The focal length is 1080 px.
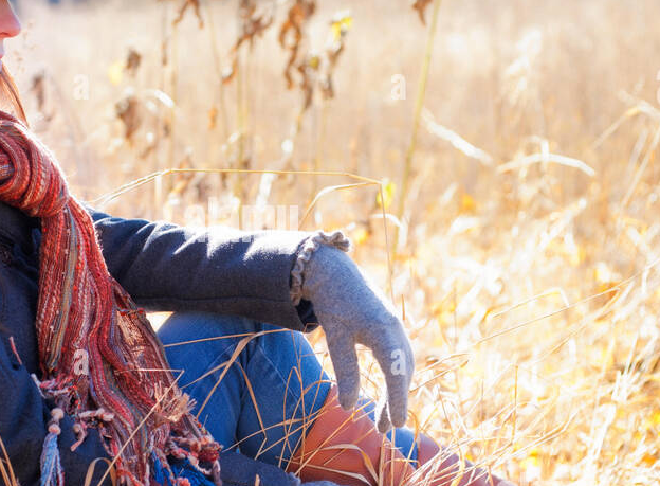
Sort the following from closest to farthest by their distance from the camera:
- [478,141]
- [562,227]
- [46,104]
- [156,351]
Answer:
[156,351]
[562,227]
[46,104]
[478,141]

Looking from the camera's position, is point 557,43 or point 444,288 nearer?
point 444,288

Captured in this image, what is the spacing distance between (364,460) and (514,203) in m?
2.44

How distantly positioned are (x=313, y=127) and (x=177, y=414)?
245 cm

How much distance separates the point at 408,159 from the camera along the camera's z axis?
2764mm

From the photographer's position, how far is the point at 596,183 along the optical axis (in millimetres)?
3761

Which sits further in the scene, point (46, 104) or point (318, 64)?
point (46, 104)

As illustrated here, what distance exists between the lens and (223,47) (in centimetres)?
659

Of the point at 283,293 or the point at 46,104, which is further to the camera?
the point at 46,104

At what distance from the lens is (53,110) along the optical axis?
10.3 ft

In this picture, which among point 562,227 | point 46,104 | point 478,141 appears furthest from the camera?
point 478,141

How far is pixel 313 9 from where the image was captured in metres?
2.89

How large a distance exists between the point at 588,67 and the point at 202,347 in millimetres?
3953

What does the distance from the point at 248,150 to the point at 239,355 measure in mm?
1649

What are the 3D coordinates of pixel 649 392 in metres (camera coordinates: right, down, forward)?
(0.73, 0.34, 2.54)

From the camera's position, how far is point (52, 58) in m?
6.43

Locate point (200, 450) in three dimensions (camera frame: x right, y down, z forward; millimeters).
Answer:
(-185, 296, 1519)

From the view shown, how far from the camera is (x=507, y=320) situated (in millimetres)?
2812

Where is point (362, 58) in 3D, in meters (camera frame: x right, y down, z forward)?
(0.17, -0.99, 5.88)

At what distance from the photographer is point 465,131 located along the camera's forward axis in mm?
4940

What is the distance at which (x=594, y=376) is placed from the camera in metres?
2.43

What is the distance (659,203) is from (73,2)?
458 inches

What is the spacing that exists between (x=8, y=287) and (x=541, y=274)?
1.96 m
